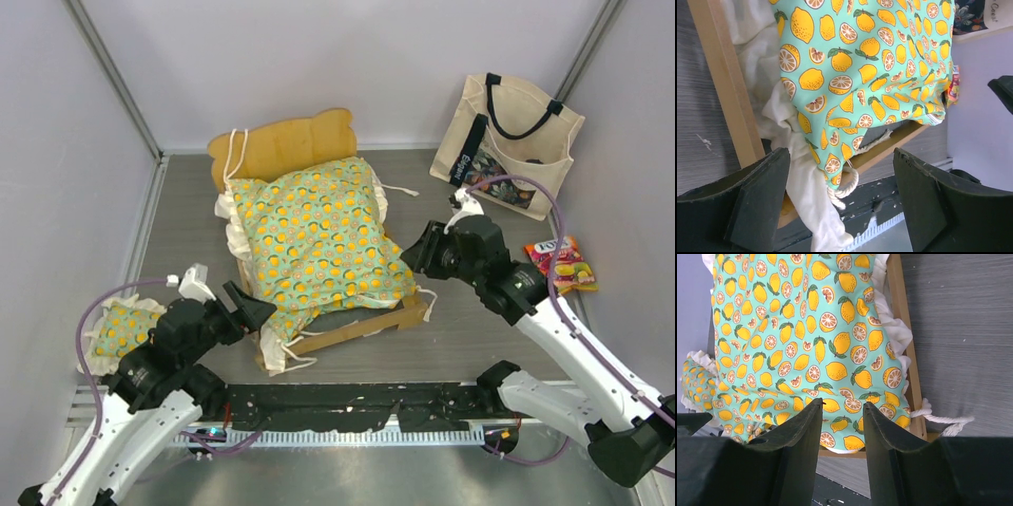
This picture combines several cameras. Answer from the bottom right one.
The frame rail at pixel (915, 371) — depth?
Roughly 24.8 centimetres.
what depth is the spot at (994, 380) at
Roughly 27.7 centimetres.
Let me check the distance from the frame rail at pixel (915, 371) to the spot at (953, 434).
Roughly 12.3 centimetres.
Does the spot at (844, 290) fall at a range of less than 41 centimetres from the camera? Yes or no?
Yes.
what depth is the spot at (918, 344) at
Roughly 32.8 centimetres.
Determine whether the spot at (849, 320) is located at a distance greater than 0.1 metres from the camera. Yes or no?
Yes.
